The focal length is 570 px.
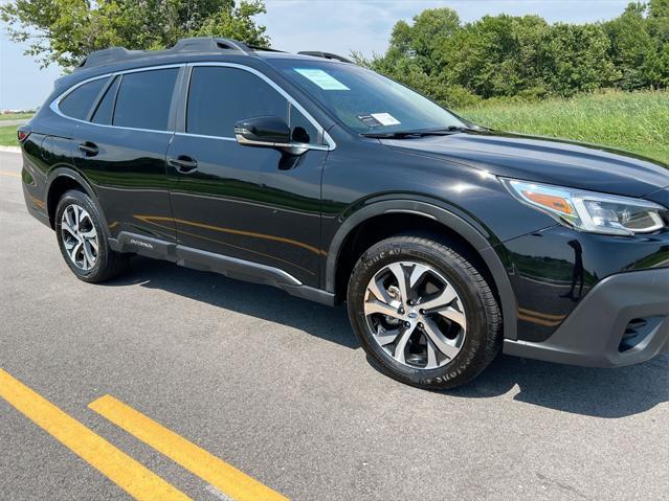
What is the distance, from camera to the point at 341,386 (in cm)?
304

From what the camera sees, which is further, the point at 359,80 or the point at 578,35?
the point at 578,35

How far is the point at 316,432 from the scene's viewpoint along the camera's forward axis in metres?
2.62

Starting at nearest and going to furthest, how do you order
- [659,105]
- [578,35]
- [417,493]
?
[417,493] → [659,105] → [578,35]

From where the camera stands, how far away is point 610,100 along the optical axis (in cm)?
1710

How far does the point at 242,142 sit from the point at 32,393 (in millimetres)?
1775

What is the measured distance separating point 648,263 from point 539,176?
578mm

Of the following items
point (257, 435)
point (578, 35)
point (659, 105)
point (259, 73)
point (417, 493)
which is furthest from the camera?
point (578, 35)

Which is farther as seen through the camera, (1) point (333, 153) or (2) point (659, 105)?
(2) point (659, 105)

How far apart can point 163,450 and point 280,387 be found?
28.4 inches

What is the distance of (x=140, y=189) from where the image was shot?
4010mm

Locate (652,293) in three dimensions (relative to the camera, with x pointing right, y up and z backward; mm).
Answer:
(1349, -182, -2411)

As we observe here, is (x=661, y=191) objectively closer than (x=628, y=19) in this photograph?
Yes

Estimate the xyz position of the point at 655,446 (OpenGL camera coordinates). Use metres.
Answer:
(1.40, -0.85, -2.48)

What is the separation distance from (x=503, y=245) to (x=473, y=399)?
860 millimetres

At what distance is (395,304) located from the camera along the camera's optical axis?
2.97 metres

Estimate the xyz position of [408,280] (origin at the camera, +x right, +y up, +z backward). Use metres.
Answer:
(0.38, -0.15, -2.88)

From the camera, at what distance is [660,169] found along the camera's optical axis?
9.66 feet

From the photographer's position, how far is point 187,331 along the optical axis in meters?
3.83

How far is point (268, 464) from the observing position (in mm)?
2398

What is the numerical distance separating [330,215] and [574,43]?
6994cm

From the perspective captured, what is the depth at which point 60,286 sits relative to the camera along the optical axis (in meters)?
4.82

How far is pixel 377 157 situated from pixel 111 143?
2272mm
